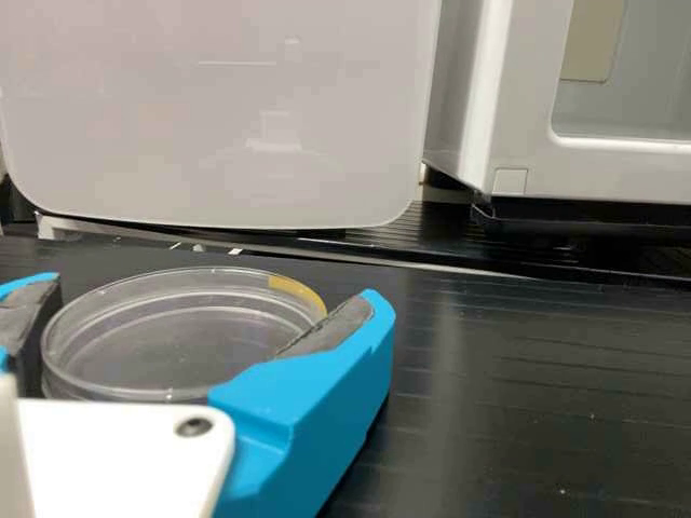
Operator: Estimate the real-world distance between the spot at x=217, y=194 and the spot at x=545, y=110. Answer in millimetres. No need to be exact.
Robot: 210
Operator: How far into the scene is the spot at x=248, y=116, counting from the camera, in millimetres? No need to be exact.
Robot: 303
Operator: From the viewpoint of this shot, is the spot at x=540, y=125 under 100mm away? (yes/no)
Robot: No
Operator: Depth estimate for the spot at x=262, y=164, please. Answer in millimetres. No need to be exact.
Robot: 314
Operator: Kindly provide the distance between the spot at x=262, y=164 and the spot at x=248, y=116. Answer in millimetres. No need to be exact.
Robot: 31
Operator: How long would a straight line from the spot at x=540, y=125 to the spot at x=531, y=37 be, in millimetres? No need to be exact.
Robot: 50
